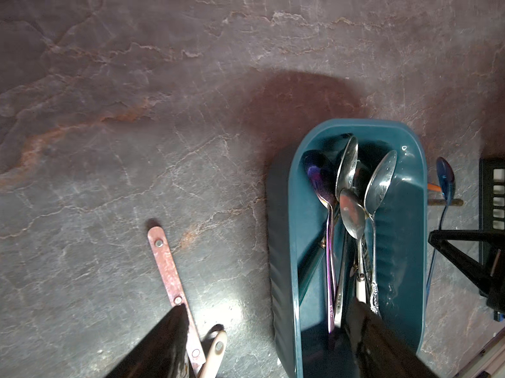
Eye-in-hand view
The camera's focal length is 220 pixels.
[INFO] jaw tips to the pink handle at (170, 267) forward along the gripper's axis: 6.4cm
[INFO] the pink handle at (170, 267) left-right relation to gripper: left
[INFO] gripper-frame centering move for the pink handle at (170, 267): left by 7.7cm / down by 3.8cm
